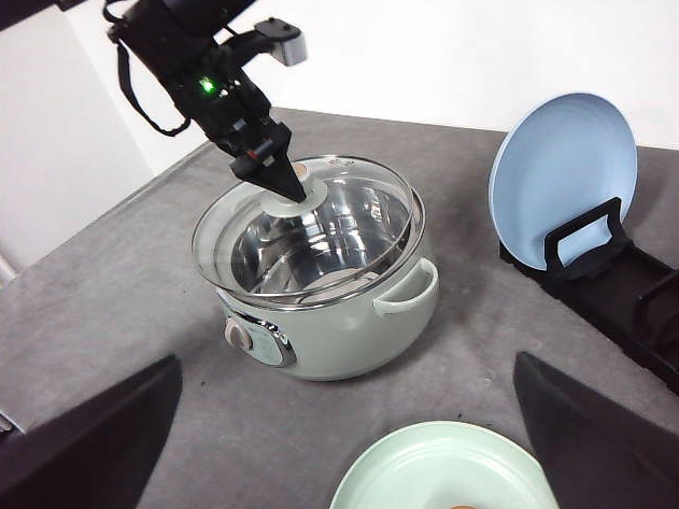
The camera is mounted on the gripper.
Find the real distance, not the image one, between the point at column 413, row 137 and the point at column 59, row 105. (in centimetres) Round it.
104 centimetres

Which has the lower depth value, the point at column 239, row 401 or the point at column 413, row 137?
the point at column 239, row 401

Between the point at column 239, row 401 and the point at column 264, row 241, how far is it? (in centimetres) Round it.
19 centimetres

Compare the depth of the point at column 59, row 105 and the point at column 210, row 156. Which is farther?
the point at column 59, row 105

What is the depth value of the point at column 264, row 241? (in centimetres) Round it.
58 centimetres

Find the distance between the point at column 16, row 194 and the camera. (in centimetres) Round it.
135 centimetres

